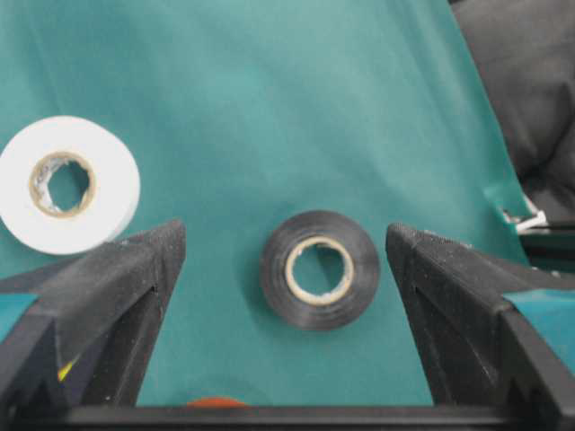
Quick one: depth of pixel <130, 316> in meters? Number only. 0.139
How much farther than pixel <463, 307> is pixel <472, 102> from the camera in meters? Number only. 0.233
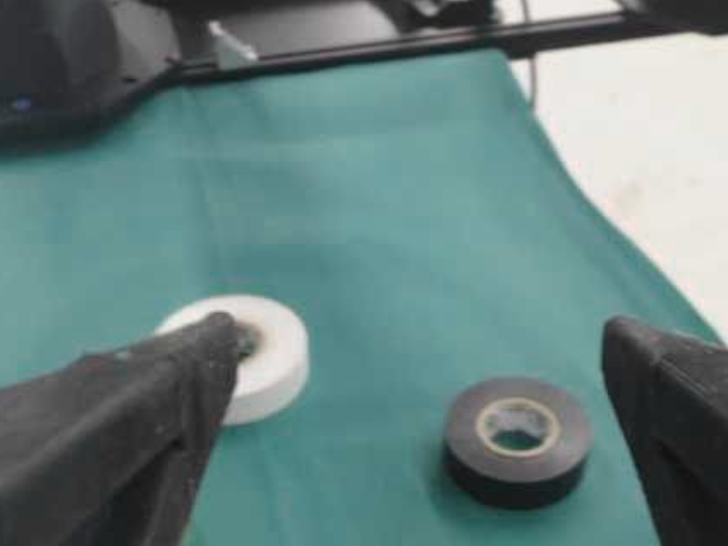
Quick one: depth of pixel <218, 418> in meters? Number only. 0.156
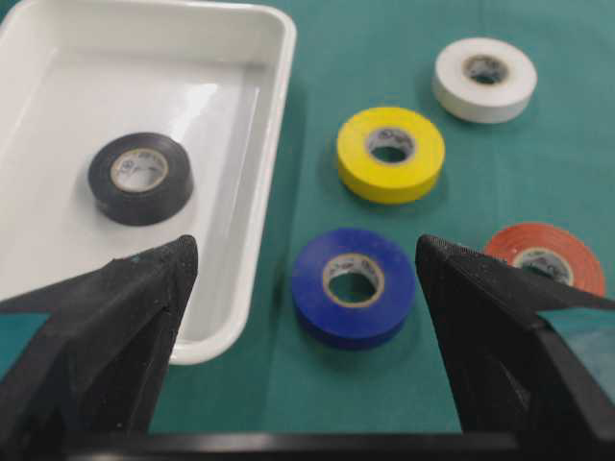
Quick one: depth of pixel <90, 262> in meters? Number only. 0.392
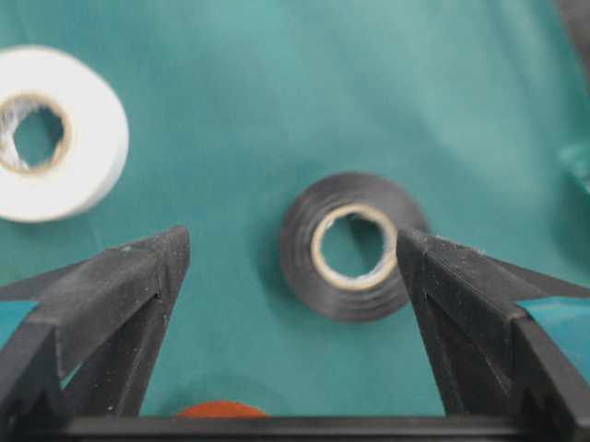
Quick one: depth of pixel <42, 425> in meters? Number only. 0.090
